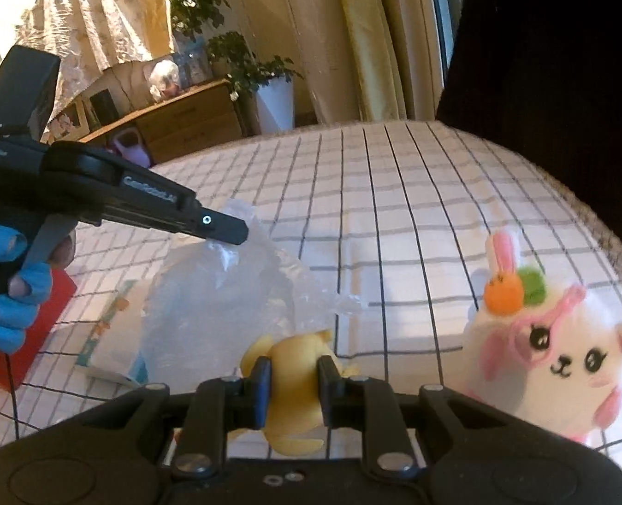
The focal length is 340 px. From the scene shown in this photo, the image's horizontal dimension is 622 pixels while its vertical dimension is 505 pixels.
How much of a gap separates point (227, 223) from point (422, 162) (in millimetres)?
323

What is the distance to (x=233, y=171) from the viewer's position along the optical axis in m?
0.554

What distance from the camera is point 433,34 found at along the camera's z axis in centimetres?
121.6

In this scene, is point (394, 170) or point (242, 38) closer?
point (394, 170)

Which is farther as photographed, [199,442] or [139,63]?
[139,63]

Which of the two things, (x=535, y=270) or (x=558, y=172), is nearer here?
(x=535, y=270)

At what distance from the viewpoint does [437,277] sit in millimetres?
277

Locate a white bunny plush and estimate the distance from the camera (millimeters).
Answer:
[556, 356], 123 millimeters

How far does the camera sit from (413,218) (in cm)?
34.9

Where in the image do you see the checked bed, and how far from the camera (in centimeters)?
(395, 227), 34.2 centimeters

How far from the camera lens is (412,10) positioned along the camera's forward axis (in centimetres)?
118.6

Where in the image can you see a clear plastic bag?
(210, 319)

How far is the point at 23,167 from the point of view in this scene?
0.372ft

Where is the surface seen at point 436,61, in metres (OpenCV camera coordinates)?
(0.562, -0.862, 1.297)

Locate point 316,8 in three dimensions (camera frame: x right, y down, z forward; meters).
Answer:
(0.040, -1.173, 1.342)

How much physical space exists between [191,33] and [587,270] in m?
1.947

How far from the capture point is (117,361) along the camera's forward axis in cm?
24.9

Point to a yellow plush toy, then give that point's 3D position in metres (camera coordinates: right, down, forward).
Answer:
(296, 384), at (-0.005, 0.048, 0.120)

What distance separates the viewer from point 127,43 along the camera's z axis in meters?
1.422

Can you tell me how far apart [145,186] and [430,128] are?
1.667 feet

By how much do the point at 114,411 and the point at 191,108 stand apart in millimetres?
1786
